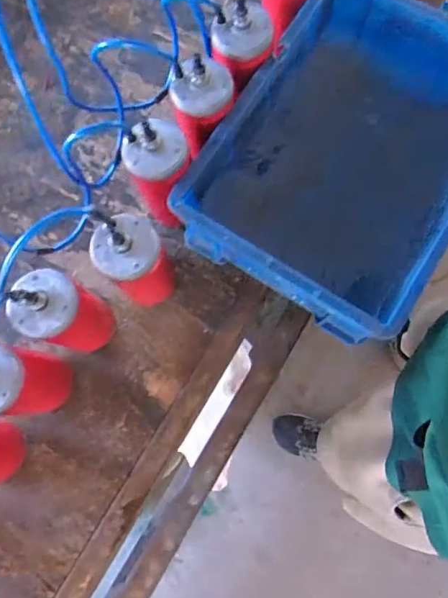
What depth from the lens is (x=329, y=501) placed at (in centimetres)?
136.1

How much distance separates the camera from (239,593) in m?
1.289

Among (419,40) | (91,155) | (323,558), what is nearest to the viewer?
(419,40)

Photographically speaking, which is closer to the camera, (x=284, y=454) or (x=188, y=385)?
(x=188, y=385)

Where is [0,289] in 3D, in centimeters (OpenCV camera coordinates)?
(-22.0, -1.0, 47.1)

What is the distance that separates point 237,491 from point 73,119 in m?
1.049

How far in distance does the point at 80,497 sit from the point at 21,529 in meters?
0.080

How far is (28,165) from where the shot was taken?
2.324ft

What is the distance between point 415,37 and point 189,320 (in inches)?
18.78

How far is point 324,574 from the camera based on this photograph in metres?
1.318

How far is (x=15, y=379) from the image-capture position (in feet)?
1.636

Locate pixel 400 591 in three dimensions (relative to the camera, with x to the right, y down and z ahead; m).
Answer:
(0.462, 0.760, 1.303)

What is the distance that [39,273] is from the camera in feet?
1.691

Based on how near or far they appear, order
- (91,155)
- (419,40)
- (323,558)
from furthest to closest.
(323,558) > (91,155) > (419,40)

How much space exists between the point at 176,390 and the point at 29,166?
39.7 cm

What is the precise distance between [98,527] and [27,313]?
0.299 metres

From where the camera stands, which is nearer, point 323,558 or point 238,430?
point 238,430

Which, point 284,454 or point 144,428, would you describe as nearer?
point 144,428

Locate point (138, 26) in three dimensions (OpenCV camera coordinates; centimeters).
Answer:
(-13.9, -44.3, 75.7)

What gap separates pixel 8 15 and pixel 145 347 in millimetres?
547

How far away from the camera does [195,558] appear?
1.287 meters

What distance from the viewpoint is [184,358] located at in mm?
662

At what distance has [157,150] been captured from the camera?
0.532m
